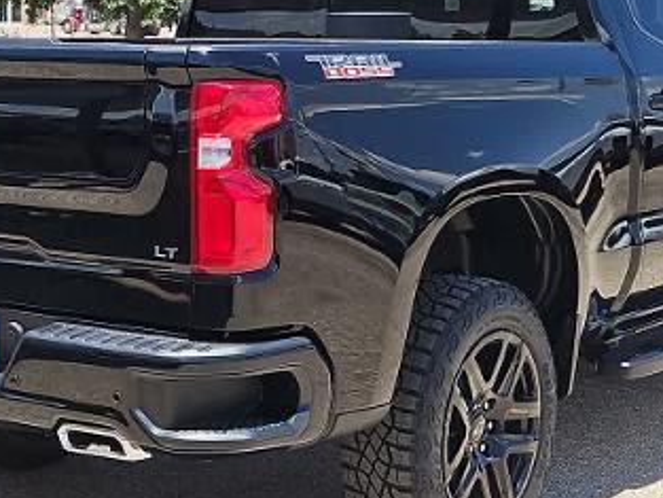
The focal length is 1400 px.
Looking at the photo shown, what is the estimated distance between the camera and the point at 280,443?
11.0 feet

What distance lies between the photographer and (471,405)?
4.09m

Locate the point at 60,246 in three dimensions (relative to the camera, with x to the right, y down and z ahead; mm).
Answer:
(-669, -6, 3462)

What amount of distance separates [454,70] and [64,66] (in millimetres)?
1101

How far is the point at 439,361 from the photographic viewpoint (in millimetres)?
3845

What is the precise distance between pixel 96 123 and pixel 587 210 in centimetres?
176

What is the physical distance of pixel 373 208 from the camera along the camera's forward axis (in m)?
3.55

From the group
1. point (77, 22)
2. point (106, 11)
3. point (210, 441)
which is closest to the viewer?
point (210, 441)

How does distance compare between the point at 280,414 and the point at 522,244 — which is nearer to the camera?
the point at 280,414

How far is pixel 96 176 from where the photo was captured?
3373 mm

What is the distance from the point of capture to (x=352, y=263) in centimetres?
351

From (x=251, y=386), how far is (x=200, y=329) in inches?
7.8

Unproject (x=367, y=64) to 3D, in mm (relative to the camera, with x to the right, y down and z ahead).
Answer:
(92, -473, 3566)

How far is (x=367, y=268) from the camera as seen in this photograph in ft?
11.6

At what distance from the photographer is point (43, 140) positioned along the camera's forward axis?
3.45m

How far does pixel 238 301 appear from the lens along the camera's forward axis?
3265mm

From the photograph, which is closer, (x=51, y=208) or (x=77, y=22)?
(x=51, y=208)

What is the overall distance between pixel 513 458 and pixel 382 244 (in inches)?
42.1

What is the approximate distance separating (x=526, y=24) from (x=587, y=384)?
6.66 feet

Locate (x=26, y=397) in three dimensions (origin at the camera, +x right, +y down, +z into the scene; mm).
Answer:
(-748, 362, 3461)

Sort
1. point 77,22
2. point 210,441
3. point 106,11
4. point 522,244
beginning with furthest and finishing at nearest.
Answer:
point 77,22 > point 106,11 > point 522,244 > point 210,441

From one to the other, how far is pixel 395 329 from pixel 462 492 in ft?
2.15

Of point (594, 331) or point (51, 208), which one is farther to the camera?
point (594, 331)
